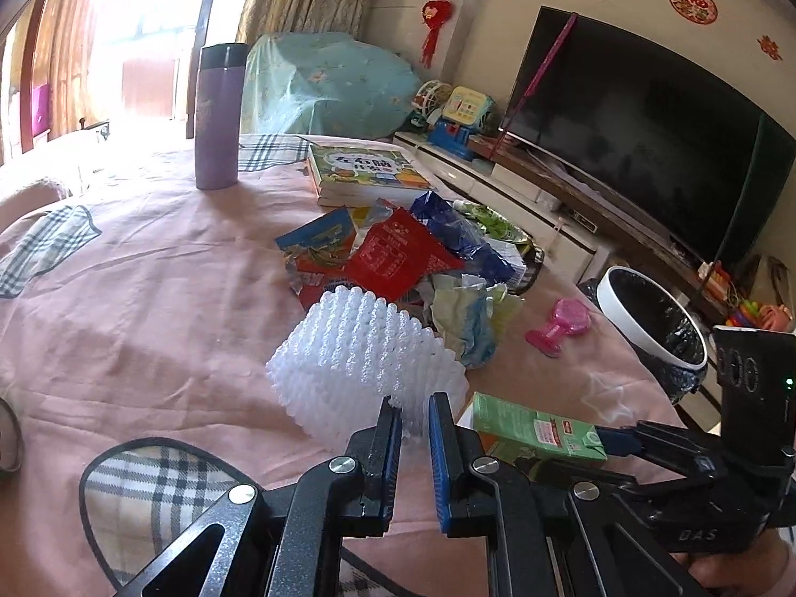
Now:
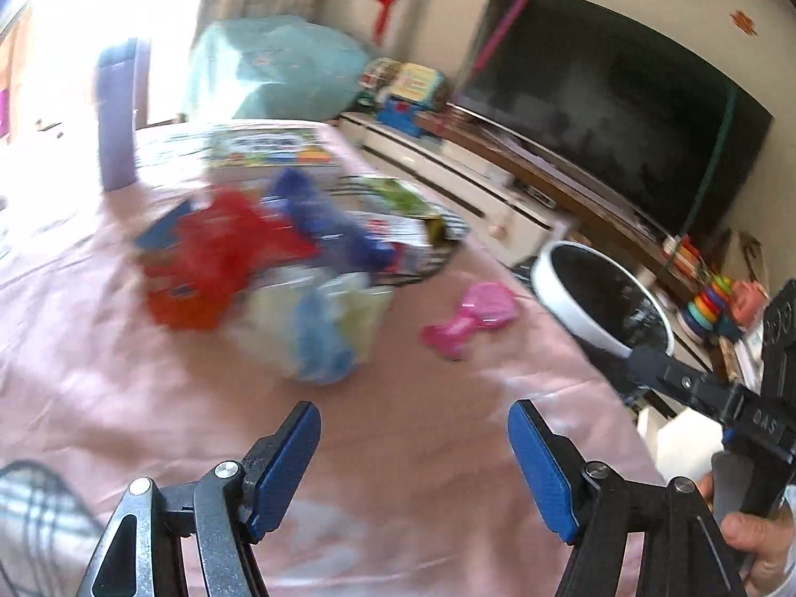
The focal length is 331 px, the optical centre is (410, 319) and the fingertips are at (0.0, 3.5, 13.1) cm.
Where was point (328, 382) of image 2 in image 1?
[476, 367]
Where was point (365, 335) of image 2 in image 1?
[500, 332]
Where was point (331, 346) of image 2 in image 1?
[484, 338]
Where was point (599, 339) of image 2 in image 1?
[654, 348]
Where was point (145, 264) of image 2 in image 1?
[289, 261]
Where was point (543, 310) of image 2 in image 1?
[609, 323]
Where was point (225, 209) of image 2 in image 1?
[398, 223]
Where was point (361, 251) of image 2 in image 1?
[492, 267]
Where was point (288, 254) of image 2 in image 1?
[444, 264]
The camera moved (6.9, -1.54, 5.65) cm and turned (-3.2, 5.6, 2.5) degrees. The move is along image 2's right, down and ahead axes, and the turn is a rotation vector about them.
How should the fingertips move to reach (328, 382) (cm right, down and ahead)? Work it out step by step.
Same point in image 1: (476, 367)
Lens distortion: small
Corrected for the turn = (476, 367) rotated by (3.2, -5.6, -2.5) degrees = (444, 346)
Parallax in x = 444 - 328 = 116 px
Pixels from centre = 444 - 410 = 34 px
Depth = (focal length · move right - pixels from centre · move ahead) / parallax = (331 · 6.9 - 34 · 5.65) / 116 = (2283.9 - 192.1) / 116 = 2091.8 / 116 = 18.0 cm
Right of the camera ≈ -4.6 cm
Down from the camera ≈ 3.5 cm
From the fingertips = (right, down, depth) - fingertips = (-4.6, 3.5, 18.0) - (0.0, 3.5, 13.1) = (-4.6, 0.0, 4.9) cm
Is that point where the fingertips would close? no
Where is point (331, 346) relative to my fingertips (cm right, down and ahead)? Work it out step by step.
Same point in image 1: (484, 338)
Lens distortion: small
Corrected for the turn = (484, 338) rotated by (3.2, -5.6, -2.5) degrees = (451, 317)
Parallax in x = 451 - 331 = 120 px
Pixels from centre = 451 - 410 = 41 px
Depth = (focal length · move right - pixels from centre · move ahead) / parallax = (331 · 6.9 - 41 · 5.65) / 120 = (2283.9 - 231.65) / 120 = 2052.25 / 120 = 17.1 cm
Right of the camera = (x - centre x) · depth / focal length = (331 - 410) · 17.1 / 331 = -4.1 cm
Down from the camera = (y - centre y) · depth / focal length = (346 - 319) · 17.1 / 331 = 1.4 cm
From the fingertips = (right, down, depth) - fingertips = (-4.1, 1.4, 17.1) - (0.0, 3.5, 13.1) = (-4.1, -2.1, 4.0) cm
Is that point where the fingertips would close? no
